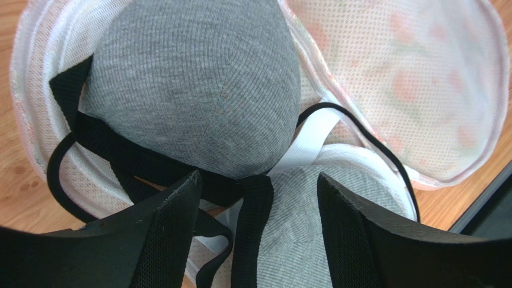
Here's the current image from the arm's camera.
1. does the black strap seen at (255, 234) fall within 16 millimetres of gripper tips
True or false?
false
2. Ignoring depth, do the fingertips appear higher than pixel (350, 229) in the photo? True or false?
true
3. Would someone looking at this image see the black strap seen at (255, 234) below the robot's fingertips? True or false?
true
